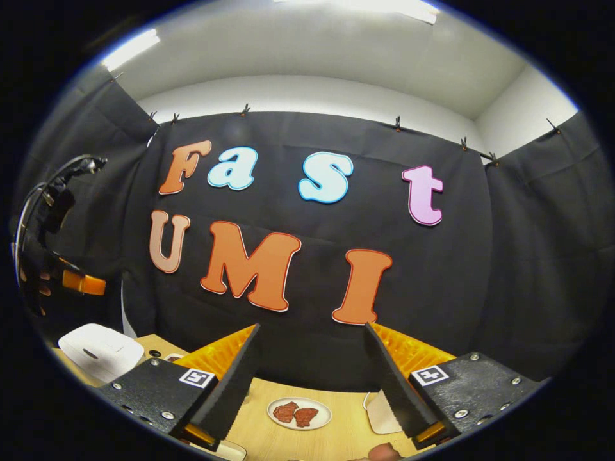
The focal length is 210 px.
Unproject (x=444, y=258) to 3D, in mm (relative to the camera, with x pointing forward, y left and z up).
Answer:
(610, -490, -114)

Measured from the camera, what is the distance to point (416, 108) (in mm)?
1053

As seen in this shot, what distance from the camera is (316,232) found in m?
0.678

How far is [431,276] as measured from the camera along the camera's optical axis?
603 millimetres

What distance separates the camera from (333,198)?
2.281ft

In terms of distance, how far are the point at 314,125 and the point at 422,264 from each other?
77.0 centimetres

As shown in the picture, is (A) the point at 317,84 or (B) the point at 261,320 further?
(A) the point at 317,84

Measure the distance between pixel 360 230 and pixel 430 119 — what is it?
3.762 feet

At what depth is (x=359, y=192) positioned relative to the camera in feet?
2.283

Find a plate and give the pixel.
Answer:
(299, 413)

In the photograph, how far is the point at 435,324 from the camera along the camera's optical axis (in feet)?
1.836

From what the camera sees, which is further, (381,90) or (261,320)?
(381,90)

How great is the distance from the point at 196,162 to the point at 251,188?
342 millimetres

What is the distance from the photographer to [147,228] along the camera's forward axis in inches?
30.66

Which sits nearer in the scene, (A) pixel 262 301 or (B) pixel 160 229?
(A) pixel 262 301

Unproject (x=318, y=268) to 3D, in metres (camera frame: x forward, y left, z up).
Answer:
(0.652, -0.036, -0.140)

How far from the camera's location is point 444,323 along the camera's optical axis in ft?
1.817

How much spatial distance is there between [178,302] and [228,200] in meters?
0.523
